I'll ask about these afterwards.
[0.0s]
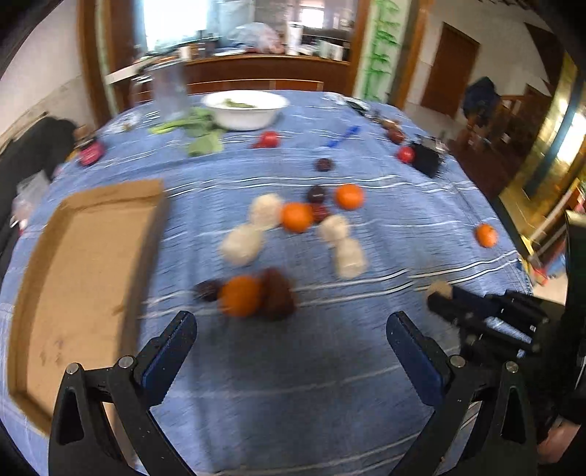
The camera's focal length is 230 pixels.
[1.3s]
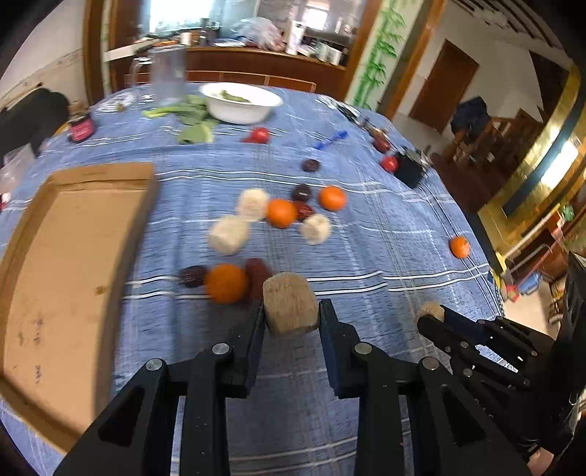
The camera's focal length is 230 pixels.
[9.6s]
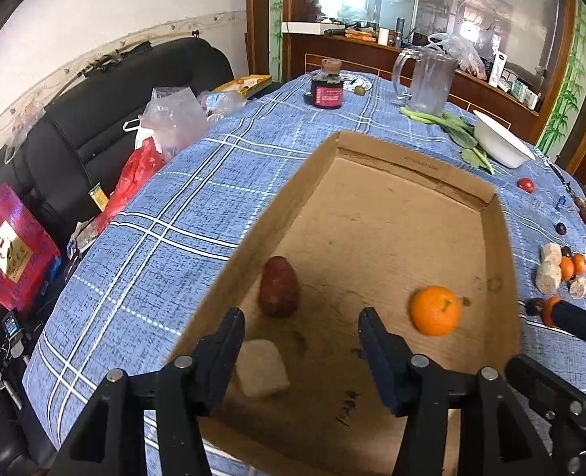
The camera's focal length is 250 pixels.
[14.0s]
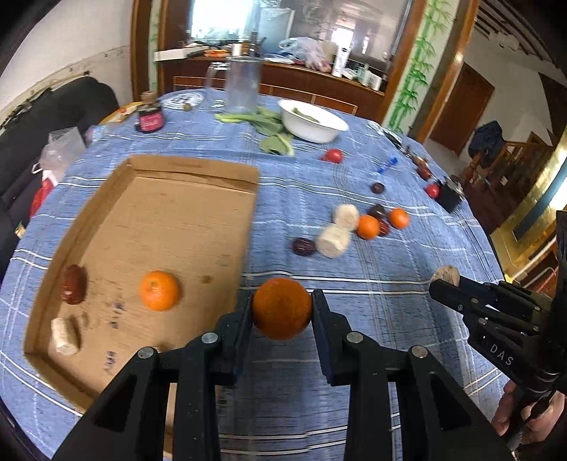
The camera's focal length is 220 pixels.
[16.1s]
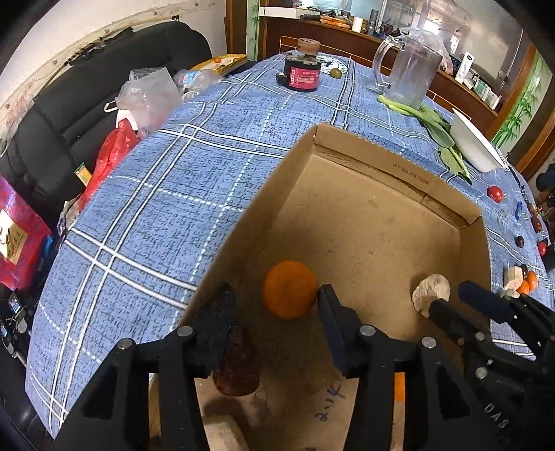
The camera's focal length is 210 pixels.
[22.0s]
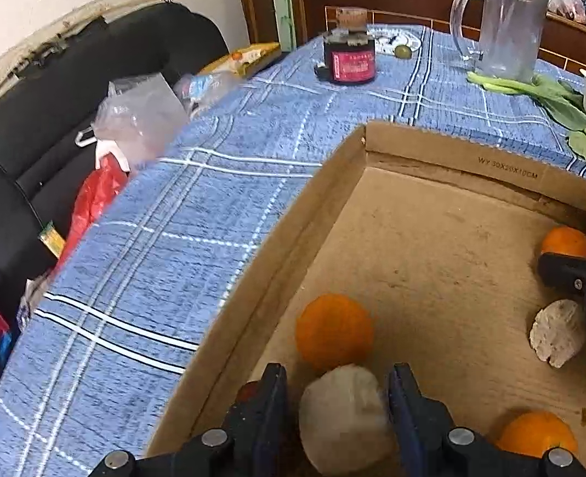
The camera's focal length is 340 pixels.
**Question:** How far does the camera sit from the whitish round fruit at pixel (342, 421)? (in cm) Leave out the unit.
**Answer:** 9.5

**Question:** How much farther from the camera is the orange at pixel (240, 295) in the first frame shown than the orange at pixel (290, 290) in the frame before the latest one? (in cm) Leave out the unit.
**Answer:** 5.0

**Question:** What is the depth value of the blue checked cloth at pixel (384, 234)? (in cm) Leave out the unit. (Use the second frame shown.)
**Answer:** 27.9

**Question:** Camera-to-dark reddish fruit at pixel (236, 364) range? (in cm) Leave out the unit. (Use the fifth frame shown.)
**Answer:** 9.5

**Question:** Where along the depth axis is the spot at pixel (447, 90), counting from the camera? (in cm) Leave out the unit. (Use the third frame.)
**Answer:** 34.5

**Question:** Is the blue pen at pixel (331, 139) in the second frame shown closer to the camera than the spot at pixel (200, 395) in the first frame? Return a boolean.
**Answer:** False

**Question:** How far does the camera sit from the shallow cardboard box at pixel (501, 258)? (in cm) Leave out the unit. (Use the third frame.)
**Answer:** 17.0

